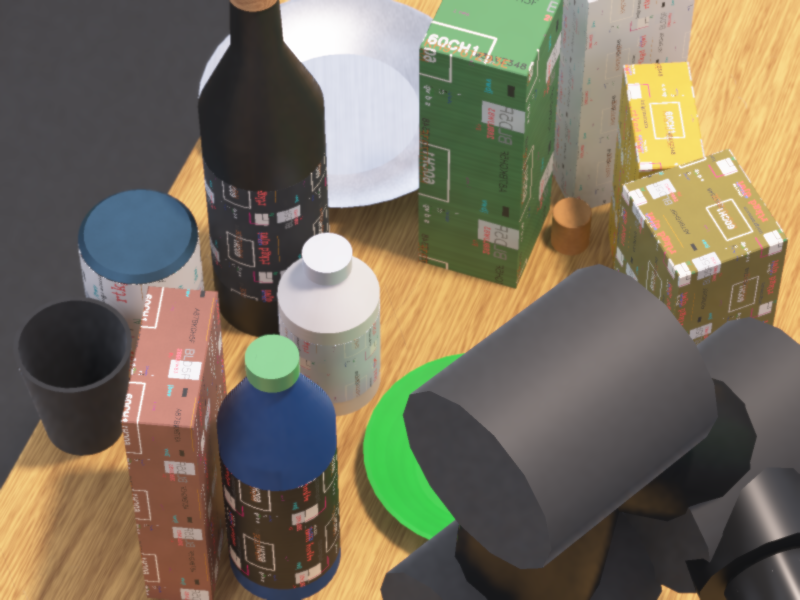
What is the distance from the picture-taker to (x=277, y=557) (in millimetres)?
1638

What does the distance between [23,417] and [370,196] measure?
78.0 cm

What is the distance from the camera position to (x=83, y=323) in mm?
1725

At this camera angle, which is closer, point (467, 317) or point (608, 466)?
point (608, 466)

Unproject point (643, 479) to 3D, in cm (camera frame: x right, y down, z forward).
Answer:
(11.5, 8.5, 131.9)

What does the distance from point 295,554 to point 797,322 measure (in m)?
0.383

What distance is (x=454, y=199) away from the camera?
5.803 feet

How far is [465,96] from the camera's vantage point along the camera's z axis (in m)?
1.686

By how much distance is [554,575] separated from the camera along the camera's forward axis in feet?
4.565

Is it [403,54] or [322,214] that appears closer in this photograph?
[322,214]

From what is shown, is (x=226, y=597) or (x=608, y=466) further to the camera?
(x=226, y=597)

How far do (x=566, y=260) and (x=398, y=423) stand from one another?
0.583ft

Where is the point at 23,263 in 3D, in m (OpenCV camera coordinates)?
(-0.356, -0.034, 2.637)

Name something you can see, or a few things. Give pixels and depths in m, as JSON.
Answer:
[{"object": "cup", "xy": [76, 359], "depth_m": 1.747}, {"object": "bottle", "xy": [334, 321], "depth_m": 1.687}]

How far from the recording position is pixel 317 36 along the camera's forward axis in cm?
194.1

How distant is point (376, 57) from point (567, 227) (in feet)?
0.698

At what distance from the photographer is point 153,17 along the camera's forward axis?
2.825 metres

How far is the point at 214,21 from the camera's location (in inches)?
111.09
